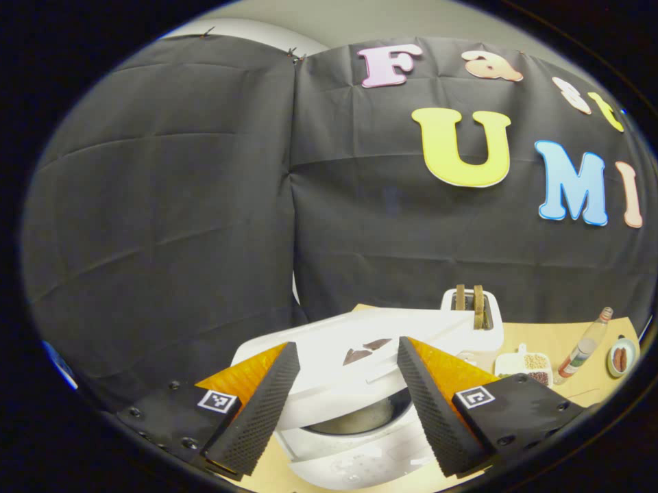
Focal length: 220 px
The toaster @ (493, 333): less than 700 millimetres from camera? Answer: yep
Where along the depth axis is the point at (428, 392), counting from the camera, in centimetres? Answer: 7.4
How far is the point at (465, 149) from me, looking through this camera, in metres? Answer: 0.541
